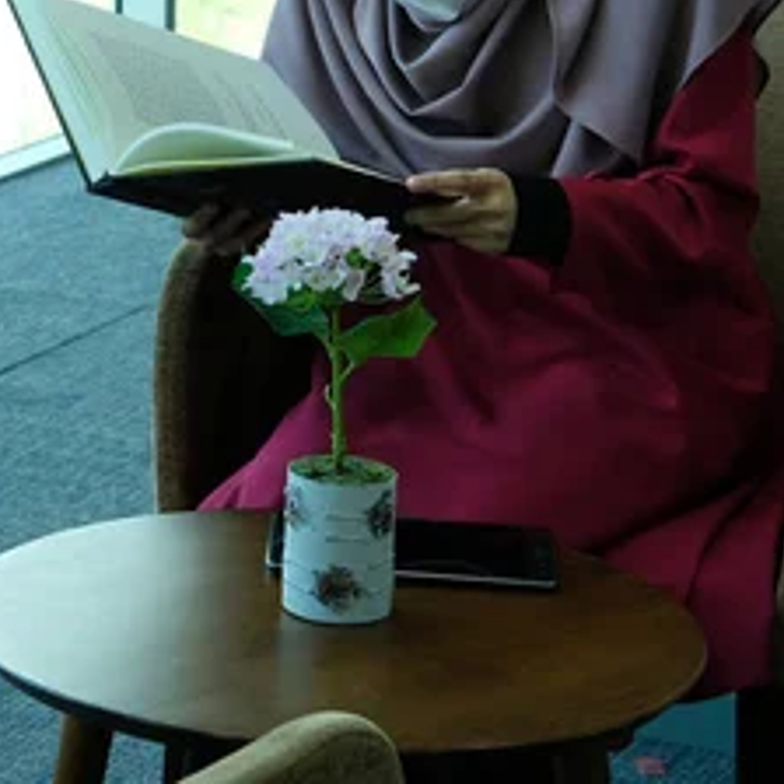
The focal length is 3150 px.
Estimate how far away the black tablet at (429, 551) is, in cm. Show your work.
Edges: (267, 542), (557, 560)
True size ≈ 22.9 cm
Apparent size = √((557 - 267)² + (560 - 542)²) = 291 px
Depth = focal length × true size / apparent size = 3150 × 22.9 / 291 = 247.9 cm
